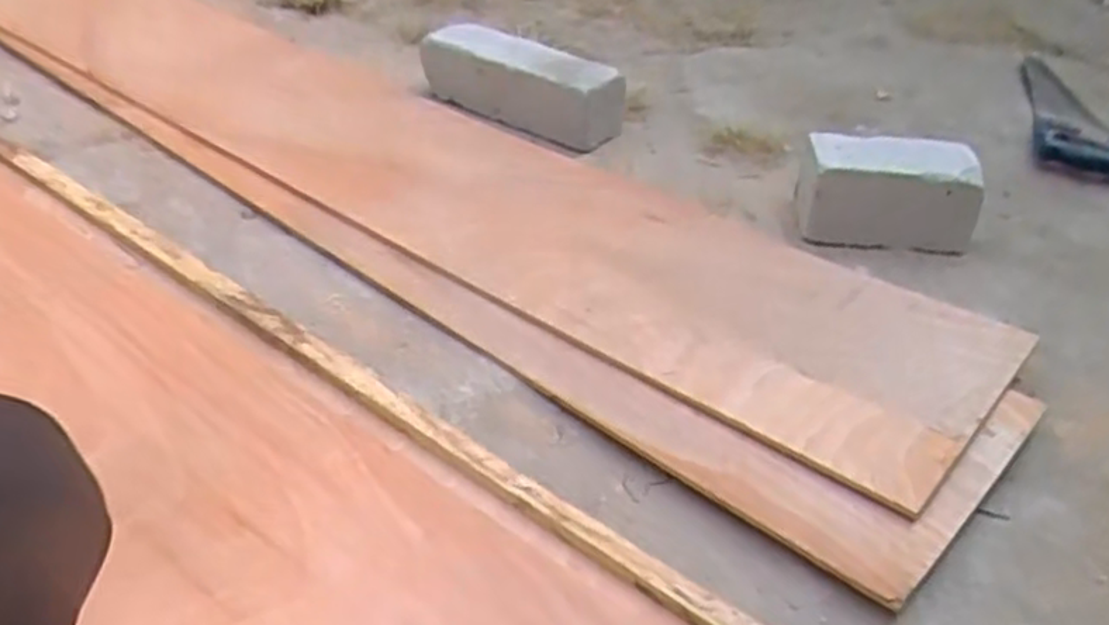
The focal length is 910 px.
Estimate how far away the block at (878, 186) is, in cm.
115.5
